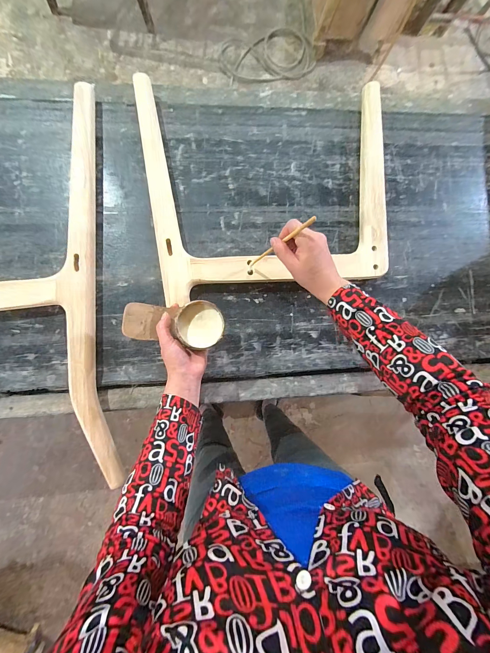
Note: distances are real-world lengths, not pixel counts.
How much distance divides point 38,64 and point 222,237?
1512mm

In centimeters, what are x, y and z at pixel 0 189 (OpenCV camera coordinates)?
(-48.8, -27.4, 53.4)

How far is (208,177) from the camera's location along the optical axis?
570 millimetres

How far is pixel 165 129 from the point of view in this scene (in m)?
0.565

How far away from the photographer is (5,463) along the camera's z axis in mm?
1138

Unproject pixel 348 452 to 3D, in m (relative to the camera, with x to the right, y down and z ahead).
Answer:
(0.512, 0.622, 1.322)

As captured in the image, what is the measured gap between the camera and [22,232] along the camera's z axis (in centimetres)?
53.3

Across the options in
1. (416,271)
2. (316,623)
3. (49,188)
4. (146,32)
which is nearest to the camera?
(316,623)

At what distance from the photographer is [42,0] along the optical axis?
1.204 metres

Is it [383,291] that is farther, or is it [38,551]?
[38,551]

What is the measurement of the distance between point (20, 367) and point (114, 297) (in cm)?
22.2

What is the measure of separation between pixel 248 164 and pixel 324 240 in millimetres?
318

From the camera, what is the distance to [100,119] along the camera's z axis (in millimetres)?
553

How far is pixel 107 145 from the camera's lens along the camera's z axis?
1.814 ft

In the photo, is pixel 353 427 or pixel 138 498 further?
pixel 353 427

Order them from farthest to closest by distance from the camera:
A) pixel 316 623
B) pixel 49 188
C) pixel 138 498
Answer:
pixel 49 188
pixel 138 498
pixel 316 623

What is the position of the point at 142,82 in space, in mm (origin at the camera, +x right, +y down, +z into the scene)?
(-207, -491, 537)

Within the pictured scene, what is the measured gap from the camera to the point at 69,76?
1217 mm

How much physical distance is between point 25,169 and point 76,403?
0.479 m

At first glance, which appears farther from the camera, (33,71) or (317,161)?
(33,71)

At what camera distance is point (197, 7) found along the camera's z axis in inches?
48.85

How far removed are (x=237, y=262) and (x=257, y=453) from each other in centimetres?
100.6

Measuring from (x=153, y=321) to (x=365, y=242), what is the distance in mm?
469
